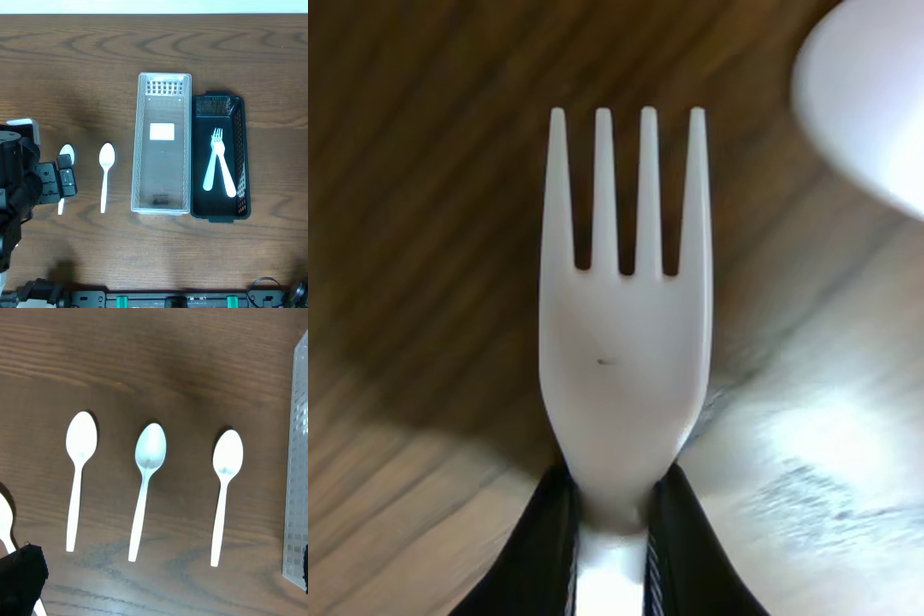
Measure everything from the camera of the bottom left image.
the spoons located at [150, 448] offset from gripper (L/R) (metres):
left 0.025
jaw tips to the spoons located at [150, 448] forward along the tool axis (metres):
0.244
